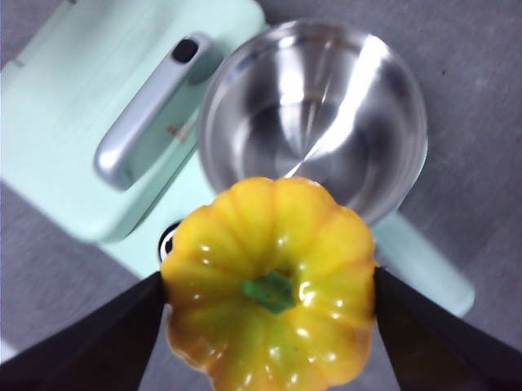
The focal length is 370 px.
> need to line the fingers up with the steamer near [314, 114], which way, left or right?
Right
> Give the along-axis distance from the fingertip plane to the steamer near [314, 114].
22.6 centimeters
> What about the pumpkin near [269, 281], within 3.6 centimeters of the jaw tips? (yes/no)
Yes
